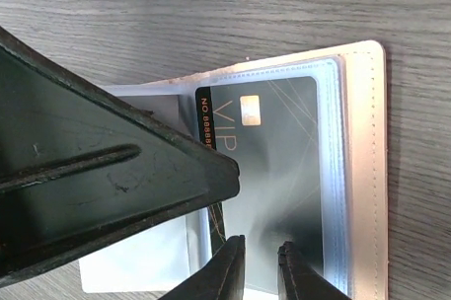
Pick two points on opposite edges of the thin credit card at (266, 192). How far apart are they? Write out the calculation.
Actual size ≈ 7.6 cm
Endpoints: (255, 82), (275, 279)
Size in the image = √((275 − 255)² + (279 − 82)²) = 198 px
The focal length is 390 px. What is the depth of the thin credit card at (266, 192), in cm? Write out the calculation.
Depth = focal length × actual size ÷ size in the image = 390 × 7.6 ÷ 198 = 15.0 cm
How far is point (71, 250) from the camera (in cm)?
10.6
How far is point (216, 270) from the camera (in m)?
0.108
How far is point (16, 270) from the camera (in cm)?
9.8
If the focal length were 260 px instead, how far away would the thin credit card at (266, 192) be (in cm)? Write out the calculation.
Depth = focal length × actual size ÷ size in the image = 260 × 7.6 ÷ 198 = 10.0 cm
